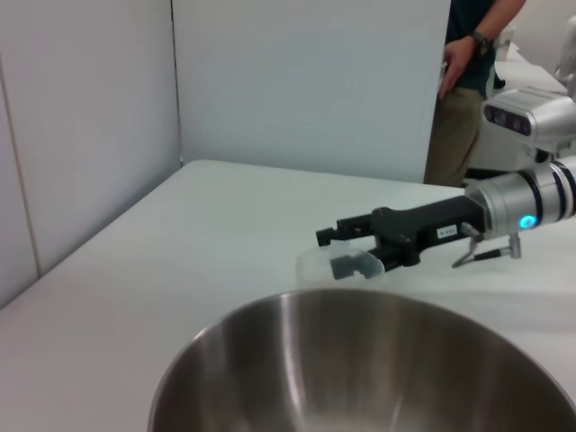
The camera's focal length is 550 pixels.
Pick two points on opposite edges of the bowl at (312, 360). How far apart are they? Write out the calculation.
Physical span ≈ 20.1 cm
Edges: (175, 360), (532, 360)
Span in pixels = 532 - 175 = 357 px
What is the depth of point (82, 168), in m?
0.62
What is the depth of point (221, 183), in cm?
78.3
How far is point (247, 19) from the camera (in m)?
0.78
